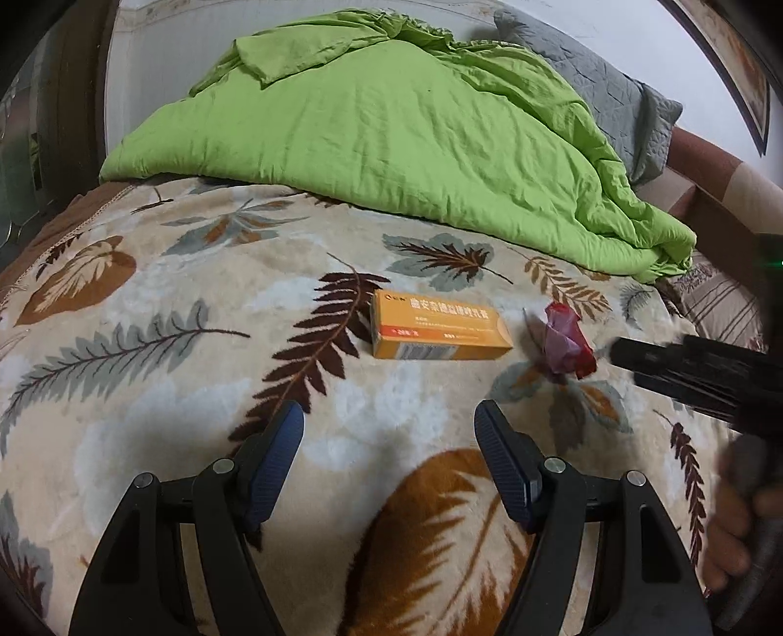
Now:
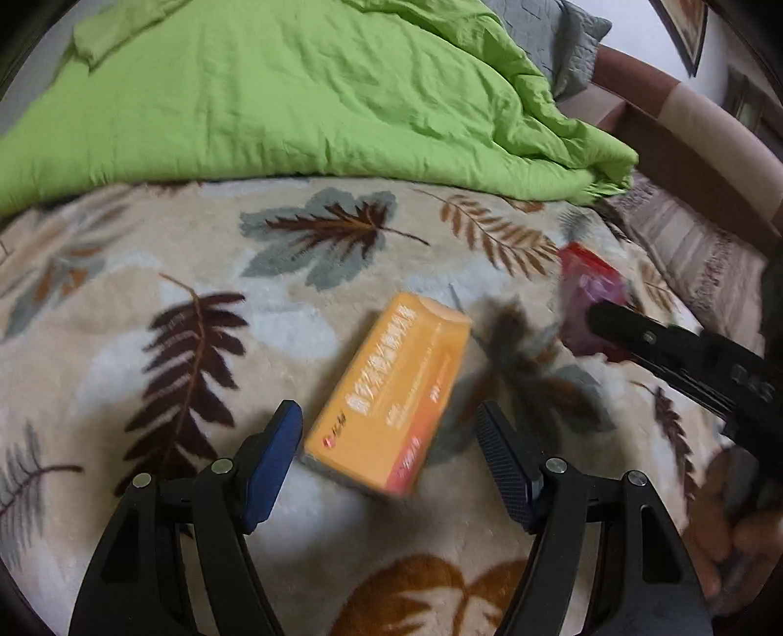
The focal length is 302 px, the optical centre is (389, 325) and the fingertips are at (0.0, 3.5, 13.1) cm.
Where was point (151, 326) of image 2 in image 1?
[322, 278]
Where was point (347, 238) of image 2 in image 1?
[457, 267]
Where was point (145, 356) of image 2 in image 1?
[316, 293]
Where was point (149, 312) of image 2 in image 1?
[321, 270]
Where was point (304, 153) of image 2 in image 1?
[431, 203]
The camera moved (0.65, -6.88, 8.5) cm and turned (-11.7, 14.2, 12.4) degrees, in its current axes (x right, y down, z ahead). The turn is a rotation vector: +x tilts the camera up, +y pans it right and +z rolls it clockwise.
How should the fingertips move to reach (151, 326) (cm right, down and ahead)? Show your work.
In image 1: (322, 278)
Lens distortion: significant, but it mostly cancels in the depth
With the camera's turn undone = (322, 278) rotated by (11.7, -14.2, -12.4) degrees = (214, 231)
Shift in y = 231 - 326 = -95 px
Pixels from centre = 231 - 325 = -94 px
Depth = (focal length * move down - pixels from centre * move ahead) / shift = (302 * (-6.88) - (-94) * 8.5) / (-95) = (-2077.76 - (-799)) / (-95) = -1278.76 / (-95) = 13.5 cm
Right of the camera ~ -13.9 cm
Down from the camera ~ 0.0 cm
From the fingertips = (right, down, depth) - fingertips = (-13.9, 0.0, 13.5) - (0.0, 3.5, 13.1) = (-13.9, -3.5, 0.4) cm
Is that point where the fingertips would close? no
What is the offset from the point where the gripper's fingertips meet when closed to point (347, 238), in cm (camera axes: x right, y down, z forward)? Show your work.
In image 1: (457, 267)
Lens distortion: small
With the camera's turn undone = (457, 267) rotated by (11.7, -14.2, -12.4) degrees = (362, 196)
Shift in y = 196 - 238 = -42 px
Pixels from centre = 196 - 325 = -129 px
Depth = (focal length * move down - pixels from centre * move ahead) / shift = (302 * (-6.88) - (-129) * 8.5) / (-42) = (-2077.76 - (-1096.5)) / (-42) = -981.26 / (-42) = 23.4 cm
Right of the camera ~ -3.4 cm
Down from the camera ~ -7.0 cm
From the fingertips = (right, down, depth) - fingertips = (-3.4, -7.0, 23.4) - (0.0, 3.5, 13.1) = (-3.4, -10.5, 10.3) cm
Is that point where the fingertips would close? no
